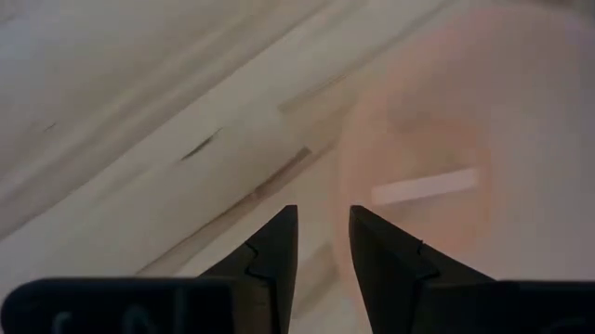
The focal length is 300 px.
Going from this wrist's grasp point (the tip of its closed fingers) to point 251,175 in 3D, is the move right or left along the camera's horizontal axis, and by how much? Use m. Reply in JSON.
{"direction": "left", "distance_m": 0.038}

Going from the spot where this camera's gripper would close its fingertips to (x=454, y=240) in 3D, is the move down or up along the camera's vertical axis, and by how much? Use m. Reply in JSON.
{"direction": "down", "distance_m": 0.028}

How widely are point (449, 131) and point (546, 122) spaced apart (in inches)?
3.00

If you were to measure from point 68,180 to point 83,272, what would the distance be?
0.050 meters

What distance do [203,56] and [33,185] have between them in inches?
4.31

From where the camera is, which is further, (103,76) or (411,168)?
(411,168)

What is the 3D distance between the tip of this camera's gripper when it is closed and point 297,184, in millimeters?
70

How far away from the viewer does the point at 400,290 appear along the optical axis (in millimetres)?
65

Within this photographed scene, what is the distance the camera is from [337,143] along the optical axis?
181 millimetres

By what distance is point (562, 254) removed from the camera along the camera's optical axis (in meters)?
0.217

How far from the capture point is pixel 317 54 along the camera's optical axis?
0.176 m

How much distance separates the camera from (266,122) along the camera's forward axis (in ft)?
0.566

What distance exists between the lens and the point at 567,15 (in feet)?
0.675

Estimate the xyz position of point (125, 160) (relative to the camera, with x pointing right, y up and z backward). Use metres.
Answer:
(-0.093, 0.005, -0.160)

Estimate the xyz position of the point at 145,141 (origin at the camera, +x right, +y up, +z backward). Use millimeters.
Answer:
(-83, 15, -161)

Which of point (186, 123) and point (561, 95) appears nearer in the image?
point (186, 123)

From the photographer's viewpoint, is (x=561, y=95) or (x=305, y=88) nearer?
(x=305, y=88)

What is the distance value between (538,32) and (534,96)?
1.70 inches

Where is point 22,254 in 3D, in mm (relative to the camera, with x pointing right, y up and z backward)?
(-142, -44, -153)

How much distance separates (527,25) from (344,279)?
0.684 feet

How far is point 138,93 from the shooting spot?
0.522ft

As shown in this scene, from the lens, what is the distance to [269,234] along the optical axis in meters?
0.080

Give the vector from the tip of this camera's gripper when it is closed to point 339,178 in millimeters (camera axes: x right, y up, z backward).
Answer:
(14, 14, -73)

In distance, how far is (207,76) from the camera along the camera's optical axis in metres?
0.165
